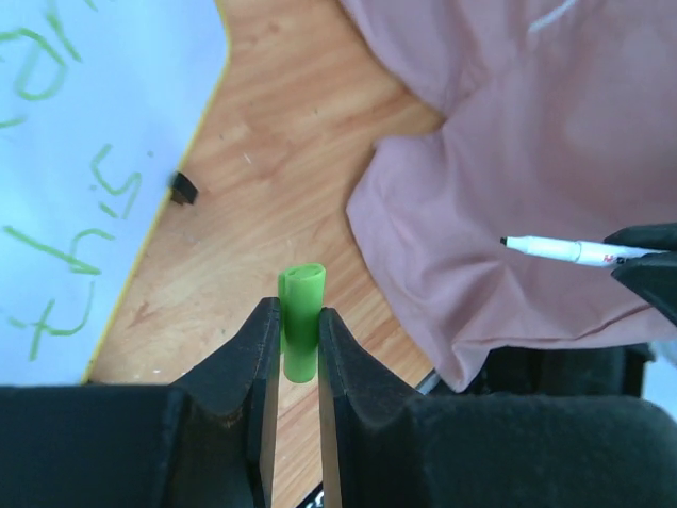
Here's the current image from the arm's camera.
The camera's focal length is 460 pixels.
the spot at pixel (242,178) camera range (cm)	40
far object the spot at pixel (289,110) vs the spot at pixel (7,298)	spot at pixel (289,110)
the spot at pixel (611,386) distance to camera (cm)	39
